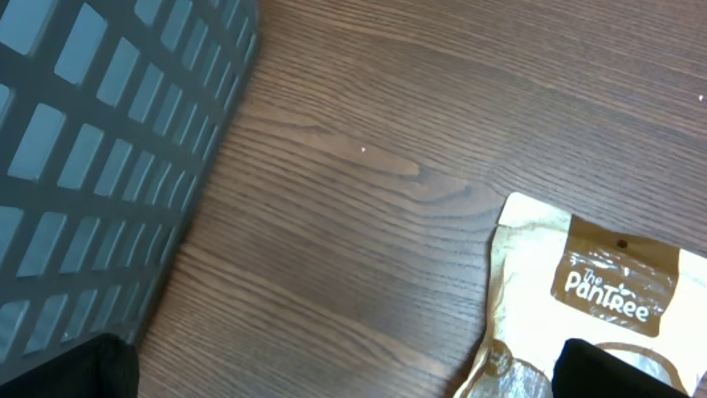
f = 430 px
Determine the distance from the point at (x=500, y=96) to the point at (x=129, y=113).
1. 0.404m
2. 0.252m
2. 0.252m
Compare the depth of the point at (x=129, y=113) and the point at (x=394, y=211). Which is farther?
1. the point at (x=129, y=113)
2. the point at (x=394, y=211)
2. the point at (x=394, y=211)
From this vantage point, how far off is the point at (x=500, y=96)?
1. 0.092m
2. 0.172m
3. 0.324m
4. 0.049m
3. 0.324m
